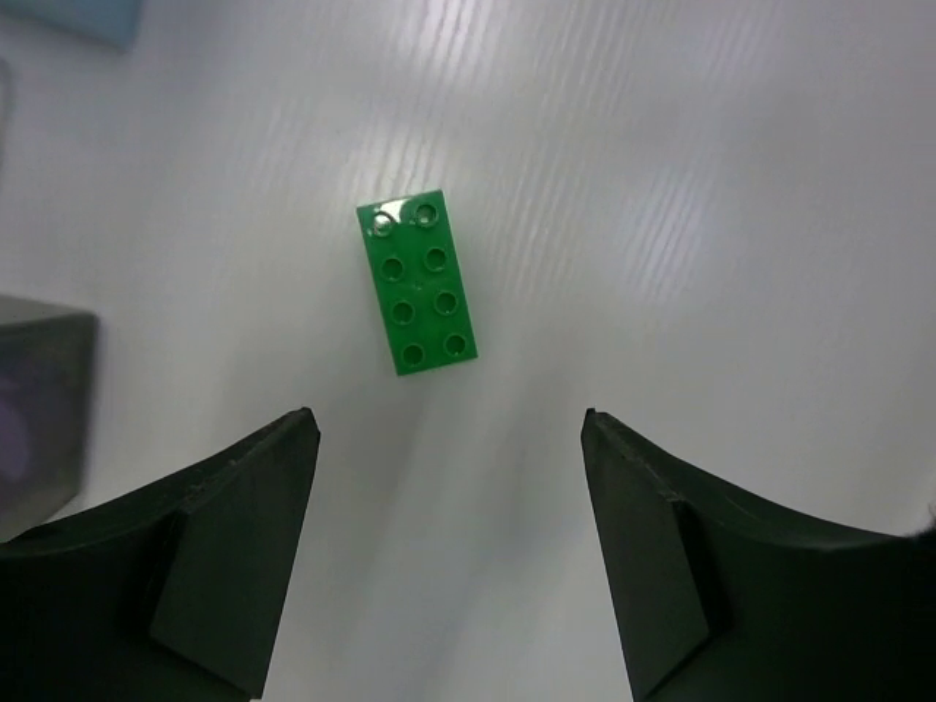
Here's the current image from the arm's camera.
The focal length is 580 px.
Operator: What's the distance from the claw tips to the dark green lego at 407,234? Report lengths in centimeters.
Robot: About 8.7 cm
